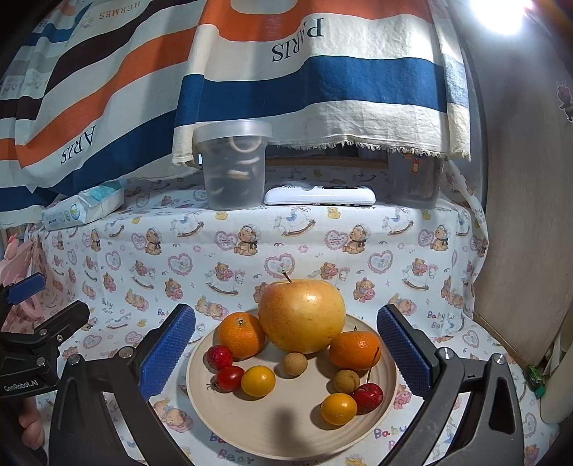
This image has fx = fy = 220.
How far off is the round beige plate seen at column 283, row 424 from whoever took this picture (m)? 0.133 m
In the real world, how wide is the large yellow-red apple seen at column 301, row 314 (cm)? 8.4 cm
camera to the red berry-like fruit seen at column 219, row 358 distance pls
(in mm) 181 mm
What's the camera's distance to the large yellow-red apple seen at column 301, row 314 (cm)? 18.5 cm
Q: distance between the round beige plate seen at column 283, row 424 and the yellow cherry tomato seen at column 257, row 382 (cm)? 4.4 cm
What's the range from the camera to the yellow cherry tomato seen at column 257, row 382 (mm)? 156 mm
